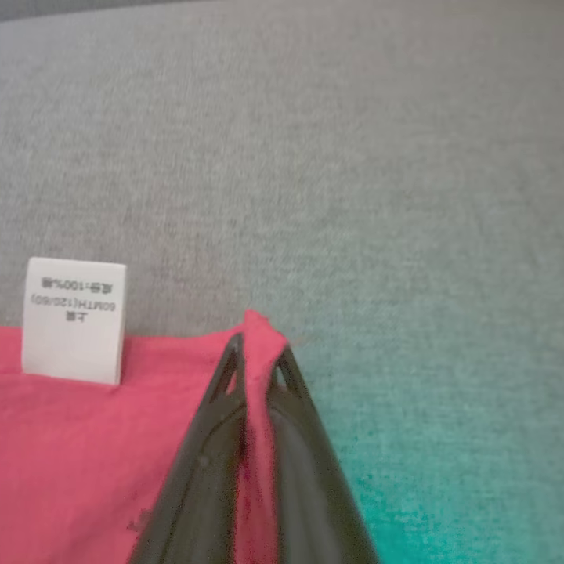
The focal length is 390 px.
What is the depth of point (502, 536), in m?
0.09
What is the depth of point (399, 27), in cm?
18.5
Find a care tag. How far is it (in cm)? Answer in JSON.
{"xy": [75, 288], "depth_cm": 10.1}
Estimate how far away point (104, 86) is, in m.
0.17
